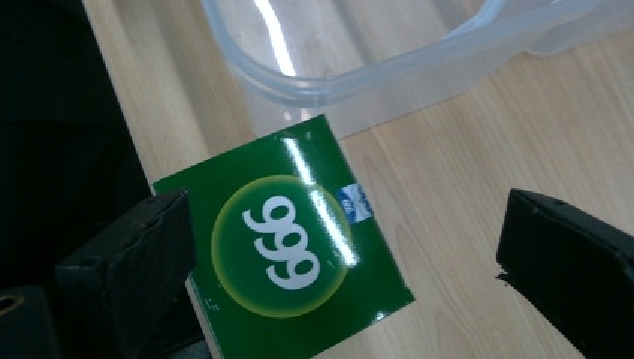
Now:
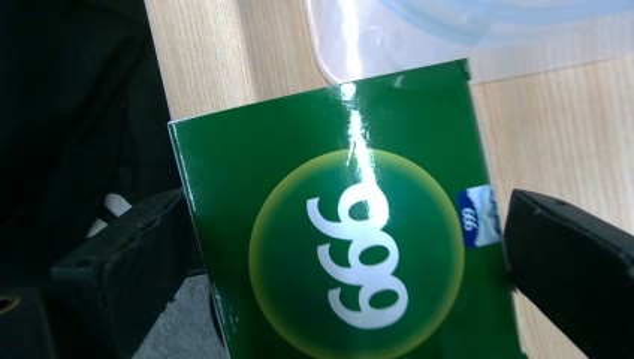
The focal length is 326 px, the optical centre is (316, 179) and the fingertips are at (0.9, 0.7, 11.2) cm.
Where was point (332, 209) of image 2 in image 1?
[259, 215]
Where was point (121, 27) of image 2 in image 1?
[105, 137]
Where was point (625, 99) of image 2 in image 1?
[481, 118]
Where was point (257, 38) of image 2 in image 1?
[208, 124]
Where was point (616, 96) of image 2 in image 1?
[474, 117]
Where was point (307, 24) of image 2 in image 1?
[242, 109]
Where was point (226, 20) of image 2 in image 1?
[184, 117]
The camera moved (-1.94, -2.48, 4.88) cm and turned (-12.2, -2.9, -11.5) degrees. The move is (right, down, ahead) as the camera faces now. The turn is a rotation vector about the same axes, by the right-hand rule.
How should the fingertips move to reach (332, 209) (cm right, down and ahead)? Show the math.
Match in image 1: (259, 215)
Lens distortion: small
With the camera's turn undone = (259, 215) rotated by (12.2, 2.9, 11.5) degrees = (277, 135)
Disparity in y = 135 - 209 = -74 px
Pixels from centre = 135 - 179 = -44 px
Depth = (focal length * move down - pixels from centre * move ahead) / disparity = (326 * (-2.48) - (-44) * 4.88) / (-74) = (-808.48 - (-214.72)) / (-74) = -593.76 / (-74) = 8.0 cm
Right of the camera = (x - centre x) * depth / focal length = (332 - 316) * 8.0 / 326 = 0.4 cm
Down from the camera = (y - centre y) * depth / focal length = (209 - 179) * 8.0 / 326 = 0.7 cm
From the fingertips = (right, down, depth) - fingertips = (0.4, 0.7, 8.0) - (0.9, 0.7, 11.2) = (-0.5, 0.0, -3.2) cm
Between the fingers? maybe
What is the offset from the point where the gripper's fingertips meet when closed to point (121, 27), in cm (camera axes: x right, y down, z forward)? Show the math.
Match in image 1: (105, 137)
Lens distortion: small
With the camera's turn undone = (105, 137) rotated by (12.2, 2.9, 11.5) degrees = (135, 24)
Disparity in x = 135 - 121 = 14 px
Pixels from centre = 135 - 316 = -181 px
Depth = (focal length * move right - pixels from centre * move ahead) / disparity = (326 * (-1.94) - (-181) * 4.88) / 14 = (-632.44 - (-883.28)) / 14 = 250.84 / 14 = 17.9 cm
Right of the camera = (x - centre x) * depth / focal length = (121 - 316) * 17.9 / 326 = -10.7 cm
Down from the camera = (y - centre y) * depth / focal length = (27 - 179) * 17.9 / 326 = -8.3 cm
From the fingertips = (right, down, depth) - fingertips = (-10.7, -8.3, 17.9) - (0.9, 0.7, 11.2) = (-11.6, -9.0, 6.7) cm
Between the fingers? no
